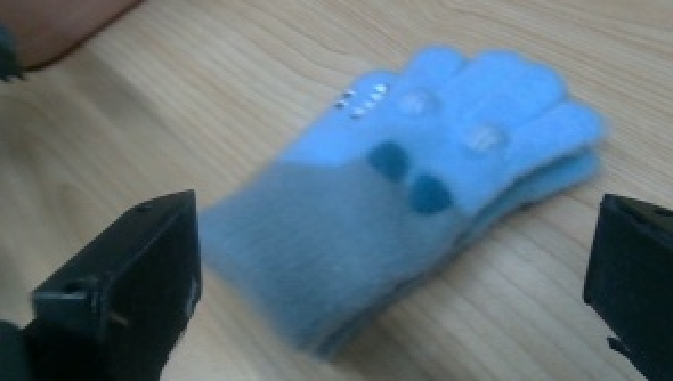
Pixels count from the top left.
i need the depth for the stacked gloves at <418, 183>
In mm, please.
155 millimetres

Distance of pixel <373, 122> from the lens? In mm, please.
172 millimetres

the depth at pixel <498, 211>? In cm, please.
15.8 centimetres

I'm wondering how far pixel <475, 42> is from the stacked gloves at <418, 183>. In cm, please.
9.1 centimetres

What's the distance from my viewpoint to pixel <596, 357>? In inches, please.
5.4 inches

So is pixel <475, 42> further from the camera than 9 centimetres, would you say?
Yes

